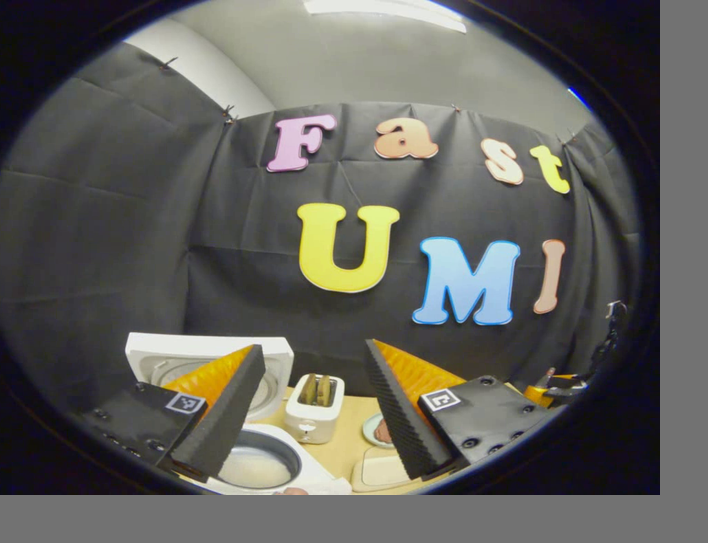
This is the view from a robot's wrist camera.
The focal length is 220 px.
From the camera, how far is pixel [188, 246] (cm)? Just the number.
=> 82.1
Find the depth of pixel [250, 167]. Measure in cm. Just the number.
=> 87.6
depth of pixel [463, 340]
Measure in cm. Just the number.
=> 59.0
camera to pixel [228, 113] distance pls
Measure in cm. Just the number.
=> 95.5
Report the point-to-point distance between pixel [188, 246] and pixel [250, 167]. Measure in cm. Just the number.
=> 48.8
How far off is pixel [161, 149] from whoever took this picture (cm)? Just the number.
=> 60.7
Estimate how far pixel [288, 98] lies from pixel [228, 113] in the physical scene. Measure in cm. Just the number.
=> 141.4
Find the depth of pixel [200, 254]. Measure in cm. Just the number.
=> 82.6
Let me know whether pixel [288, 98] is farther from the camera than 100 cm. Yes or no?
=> Yes
